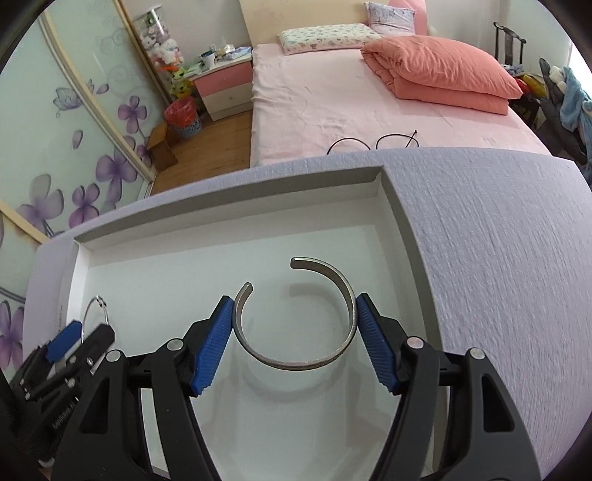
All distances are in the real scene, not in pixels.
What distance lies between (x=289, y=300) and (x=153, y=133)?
5.886 feet

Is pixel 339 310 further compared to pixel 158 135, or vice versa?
pixel 158 135

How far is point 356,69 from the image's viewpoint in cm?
87.2

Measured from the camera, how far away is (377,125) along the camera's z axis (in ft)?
2.134

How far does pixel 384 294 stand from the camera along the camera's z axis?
5.22 inches

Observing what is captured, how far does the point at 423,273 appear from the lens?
4.19 inches

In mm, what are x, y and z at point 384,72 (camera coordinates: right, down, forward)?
(407, -770, 781)

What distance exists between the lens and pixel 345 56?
3.165ft

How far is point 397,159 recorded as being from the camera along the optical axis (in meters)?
0.185

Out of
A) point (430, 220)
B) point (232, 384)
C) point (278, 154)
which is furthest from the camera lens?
point (278, 154)

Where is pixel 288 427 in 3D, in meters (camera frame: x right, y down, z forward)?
(-0.005, 0.113, 0.103)

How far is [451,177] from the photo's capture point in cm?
16.9

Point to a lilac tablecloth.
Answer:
(500,278)

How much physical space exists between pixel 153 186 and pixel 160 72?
38.79 inches

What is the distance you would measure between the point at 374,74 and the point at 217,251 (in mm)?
1135

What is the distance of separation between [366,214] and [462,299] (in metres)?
0.093

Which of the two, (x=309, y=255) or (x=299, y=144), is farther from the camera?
(x=299, y=144)

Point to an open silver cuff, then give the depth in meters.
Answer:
[296, 315], 0.136 meters

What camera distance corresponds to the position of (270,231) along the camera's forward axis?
0.163m
